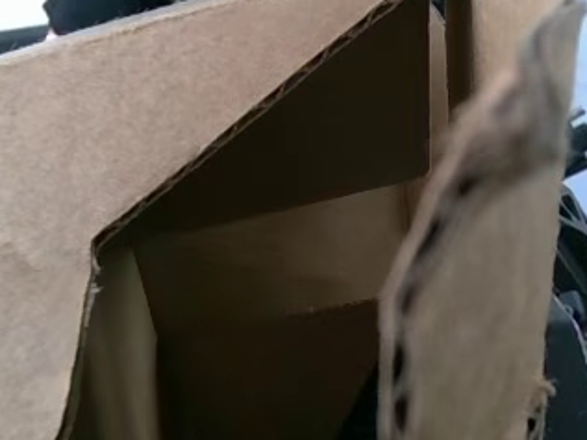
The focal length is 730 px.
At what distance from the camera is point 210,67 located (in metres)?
0.064

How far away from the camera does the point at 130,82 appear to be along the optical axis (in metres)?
0.066

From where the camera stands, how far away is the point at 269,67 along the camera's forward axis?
6.3cm

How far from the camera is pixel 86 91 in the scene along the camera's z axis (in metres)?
0.068

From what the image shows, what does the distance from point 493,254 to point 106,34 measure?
0.126 ft

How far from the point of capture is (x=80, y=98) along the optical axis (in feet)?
0.221

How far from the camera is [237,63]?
0.064 meters

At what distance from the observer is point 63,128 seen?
6.7cm

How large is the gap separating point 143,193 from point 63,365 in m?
0.015

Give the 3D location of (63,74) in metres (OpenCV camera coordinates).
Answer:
(-0.020, -0.013, 0.069)

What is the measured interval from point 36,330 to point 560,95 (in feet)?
0.157

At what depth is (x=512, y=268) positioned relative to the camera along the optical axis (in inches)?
2.47

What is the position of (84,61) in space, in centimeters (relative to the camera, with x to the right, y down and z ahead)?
(-1.8, -1.4, 6.9)

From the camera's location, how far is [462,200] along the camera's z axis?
5.8 cm

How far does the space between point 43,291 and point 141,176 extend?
1.2cm

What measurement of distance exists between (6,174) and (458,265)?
0.129 ft

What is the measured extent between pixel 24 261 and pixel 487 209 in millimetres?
38

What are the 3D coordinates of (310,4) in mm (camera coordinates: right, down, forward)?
(2, -19, 64)
